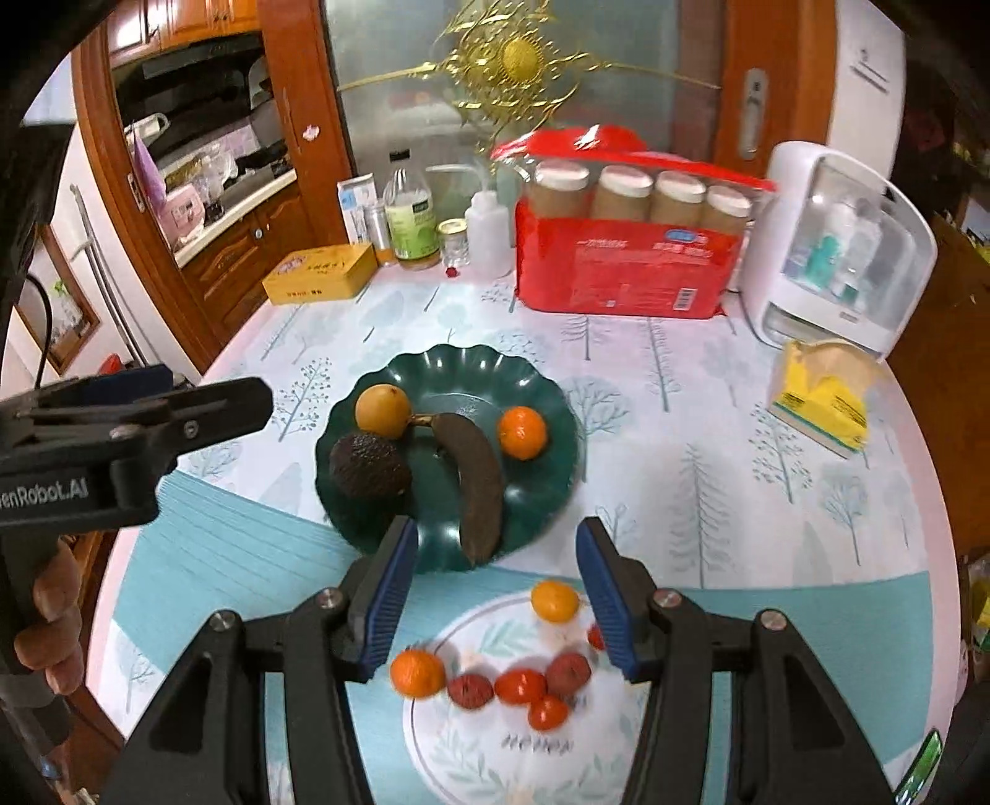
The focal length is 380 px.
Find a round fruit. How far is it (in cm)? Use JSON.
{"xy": [383, 409], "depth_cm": 32.8}
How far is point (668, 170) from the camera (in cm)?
30.7
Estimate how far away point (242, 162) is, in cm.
118.6
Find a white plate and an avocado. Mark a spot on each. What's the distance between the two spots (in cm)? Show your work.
White plate: at (496, 744), depth ≈ 19.9 cm
Avocado: at (369, 468), depth ≈ 28.3 cm
Offset across the image ≈ 21.8 cm
Depth offset = 28.3 - 19.9 = 8.4 cm
Total distance = √(offset across the image² + depth offset²) = √(21.8² + 8.4²) = 23.4 cm
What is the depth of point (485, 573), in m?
0.28
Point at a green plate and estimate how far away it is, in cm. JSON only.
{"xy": [476, 381], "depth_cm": 38.6}
